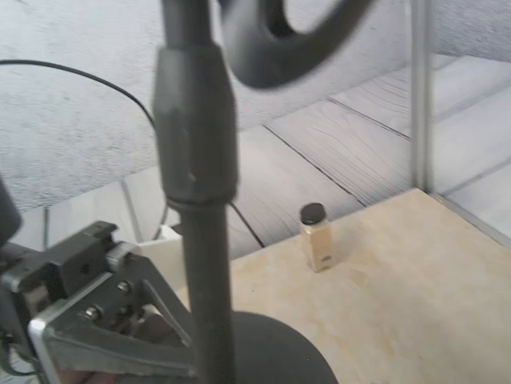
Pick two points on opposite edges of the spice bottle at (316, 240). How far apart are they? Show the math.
Physical size ≈ 11.3 cm
Endpoints: (312, 203), (320, 270)
Apparent size = √((320 - 312)² + (270 - 203)²) = 67 px
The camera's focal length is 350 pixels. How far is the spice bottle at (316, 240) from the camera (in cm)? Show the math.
Depth = focal length · physical size / apparent size = 350 · 11.3 / 67 = 59.0 cm
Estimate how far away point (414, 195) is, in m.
0.71
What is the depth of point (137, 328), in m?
0.20
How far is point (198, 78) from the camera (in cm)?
9.0
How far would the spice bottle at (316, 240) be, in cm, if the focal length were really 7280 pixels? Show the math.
Depth = focal length · physical size / apparent size = 7280 · 11.3 / 67 = 1227.8 cm
